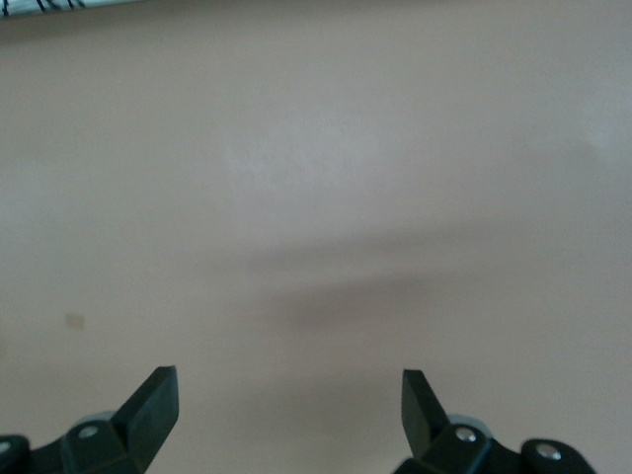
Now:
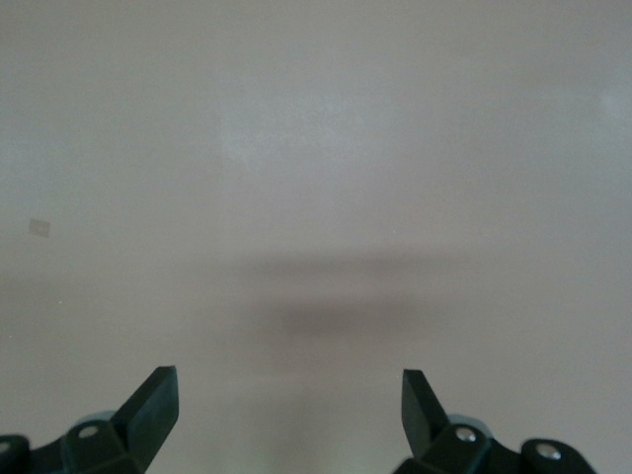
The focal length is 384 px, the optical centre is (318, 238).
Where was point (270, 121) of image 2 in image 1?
[281, 202]
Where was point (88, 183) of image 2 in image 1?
[116, 276]
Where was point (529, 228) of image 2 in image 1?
[540, 275]
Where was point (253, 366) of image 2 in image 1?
[288, 432]
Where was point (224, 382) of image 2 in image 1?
[262, 449]
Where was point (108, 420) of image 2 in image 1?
on the gripper
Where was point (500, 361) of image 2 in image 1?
[526, 404]
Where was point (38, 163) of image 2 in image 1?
[69, 262]
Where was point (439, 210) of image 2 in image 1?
[451, 267]
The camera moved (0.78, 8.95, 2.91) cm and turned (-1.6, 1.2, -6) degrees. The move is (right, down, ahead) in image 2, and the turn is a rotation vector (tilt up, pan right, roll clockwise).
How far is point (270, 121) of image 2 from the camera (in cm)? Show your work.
Match in image 1: (281, 202)
Lens distortion: small
With the camera's turn undone = (281, 202) rotated by (1.6, -1.2, 6) degrees = (277, 187)
Shift in y = 187 - 121 = 66 px
Pixels from centre = 187 - 238 = -51 px
Depth = (focal length · move down - pixels from centre · move ahead) / shift = (384 · 8.95 - (-51) · 2.91) / 66 = (3436.8 - (-148.41)) / 66 = 3585.21 / 66 = 54.3 cm
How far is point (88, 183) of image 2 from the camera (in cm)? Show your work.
Match in image 1: (116, 276)
Lens distortion: small
With the camera's turn undone = (116, 276) rotated by (1.6, -1.2, 6) degrees = (104, 244)
Shift in y = 244 - 183 = 61 px
Pixels from centre = 244 - 238 = 6 px
Depth = (focal length · move down - pixels from centre · move ahead) / shift = (384 · 8.95 - 6 · 2.91) / 61 = (3436.8 - 17.46) / 61 = 3419.34 / 61 = 56.1 cm
